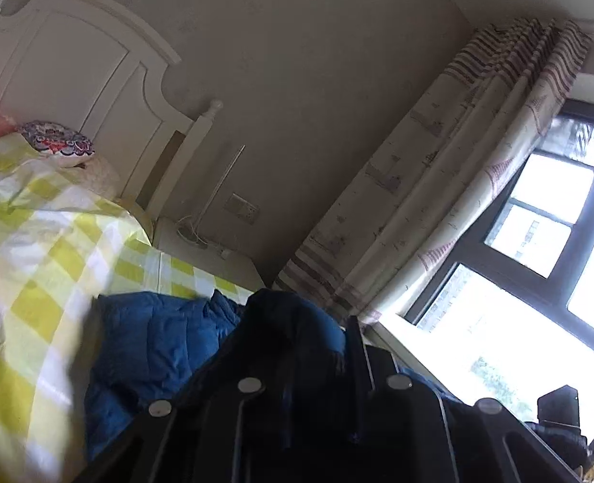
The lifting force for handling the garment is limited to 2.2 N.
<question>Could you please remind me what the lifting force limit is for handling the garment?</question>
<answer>2.2 N</answer>
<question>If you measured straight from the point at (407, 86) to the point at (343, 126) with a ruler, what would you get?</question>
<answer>approx 1.6 feet</answer>
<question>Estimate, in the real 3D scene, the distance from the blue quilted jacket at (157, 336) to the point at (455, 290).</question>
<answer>About 4.3 feet apart.</answer>
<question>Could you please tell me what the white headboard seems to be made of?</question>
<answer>Painted wood</answer>
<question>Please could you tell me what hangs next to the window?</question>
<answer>A patterned curtain</answer>
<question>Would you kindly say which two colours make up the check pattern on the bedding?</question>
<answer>Yellow and white</answer>
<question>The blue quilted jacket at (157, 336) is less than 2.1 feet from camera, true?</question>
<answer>yes</answer>
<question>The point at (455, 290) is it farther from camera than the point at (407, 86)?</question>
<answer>no</answer>
